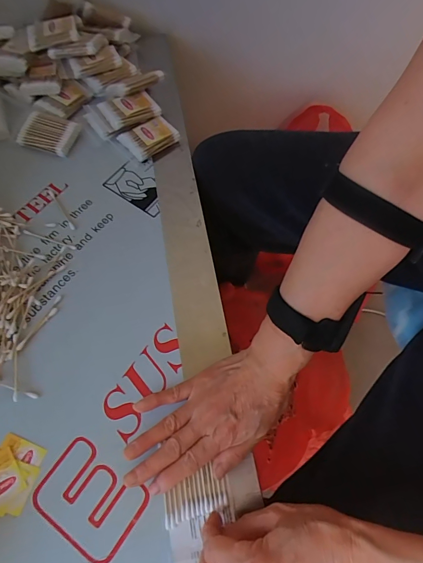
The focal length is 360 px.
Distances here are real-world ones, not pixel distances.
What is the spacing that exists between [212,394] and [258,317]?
1.244ft

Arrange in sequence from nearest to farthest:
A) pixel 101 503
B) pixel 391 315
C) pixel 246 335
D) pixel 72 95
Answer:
pixel 101 503 → pixel 391 315 → pixel 72 95 → pixel 246 335

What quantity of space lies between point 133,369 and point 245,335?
1.194 feet

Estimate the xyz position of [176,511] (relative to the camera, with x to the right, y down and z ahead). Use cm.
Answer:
(-3.2, 20.7, 32.1)

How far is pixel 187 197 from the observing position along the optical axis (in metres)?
0.480

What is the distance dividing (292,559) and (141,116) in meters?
0.528

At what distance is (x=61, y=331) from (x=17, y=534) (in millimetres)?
186

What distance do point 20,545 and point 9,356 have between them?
16.9 cm

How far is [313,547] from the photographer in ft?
0.809

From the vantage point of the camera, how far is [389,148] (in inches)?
8.77

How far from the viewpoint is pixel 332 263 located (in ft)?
0.885

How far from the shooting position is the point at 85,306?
16.30 inches

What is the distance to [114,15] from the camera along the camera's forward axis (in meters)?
0.594

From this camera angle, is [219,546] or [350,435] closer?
[219,546]

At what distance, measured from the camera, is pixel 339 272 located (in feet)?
0.895

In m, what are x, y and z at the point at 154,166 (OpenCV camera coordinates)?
(-0.080, -0.163, 0.502)

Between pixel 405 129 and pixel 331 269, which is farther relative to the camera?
pixel 331 269

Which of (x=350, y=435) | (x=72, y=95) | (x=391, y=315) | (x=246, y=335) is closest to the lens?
(x=350, y=435)

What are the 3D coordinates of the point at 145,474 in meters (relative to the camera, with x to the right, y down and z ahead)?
(-0.060, 0.174, 0.321)

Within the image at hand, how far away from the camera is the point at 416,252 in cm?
27.2

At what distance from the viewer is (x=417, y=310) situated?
0.439 metres

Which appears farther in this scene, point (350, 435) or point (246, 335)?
point (246, 335)

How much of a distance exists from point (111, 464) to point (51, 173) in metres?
0.371
